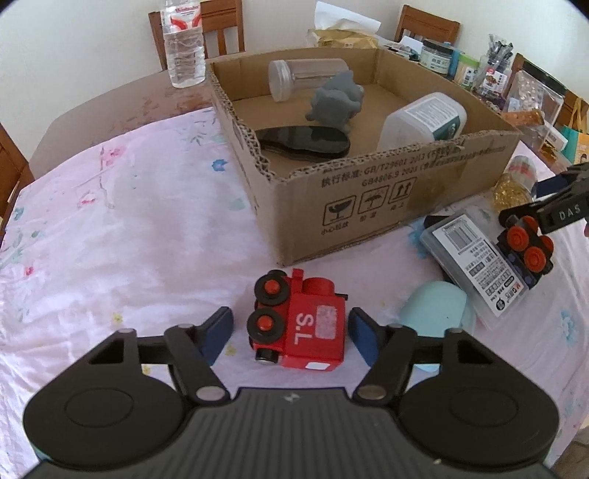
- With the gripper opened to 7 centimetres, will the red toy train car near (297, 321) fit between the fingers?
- Yes.
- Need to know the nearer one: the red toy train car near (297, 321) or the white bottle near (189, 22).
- The red toy train car.
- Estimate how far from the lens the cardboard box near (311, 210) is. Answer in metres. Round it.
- 0.14 metres.
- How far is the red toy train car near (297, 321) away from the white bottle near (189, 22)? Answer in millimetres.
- 437 millimetres.
